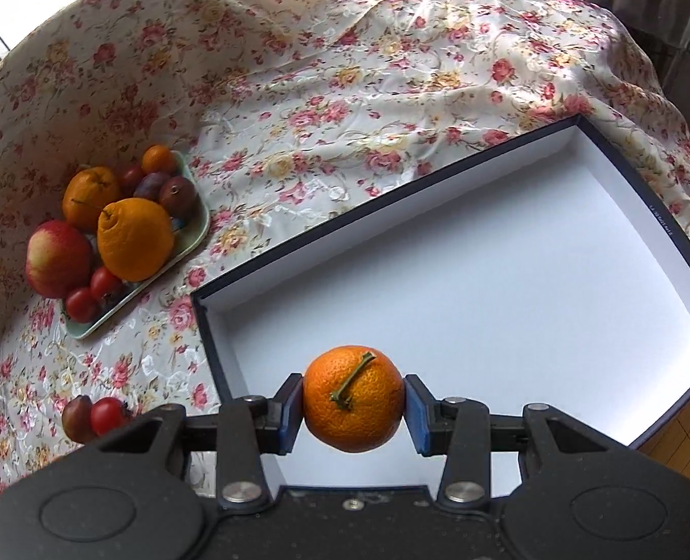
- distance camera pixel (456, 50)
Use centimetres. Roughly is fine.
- The camera is 31 cm from pixel (456, 50).
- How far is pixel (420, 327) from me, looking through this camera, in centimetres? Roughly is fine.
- Maybe 23 cm.
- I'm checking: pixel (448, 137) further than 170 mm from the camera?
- Yes
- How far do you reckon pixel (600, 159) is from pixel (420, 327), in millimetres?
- About 192 mm, straight-line.
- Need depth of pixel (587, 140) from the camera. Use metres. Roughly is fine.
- I'd say 0.23 m.
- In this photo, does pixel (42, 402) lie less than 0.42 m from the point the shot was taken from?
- Yes
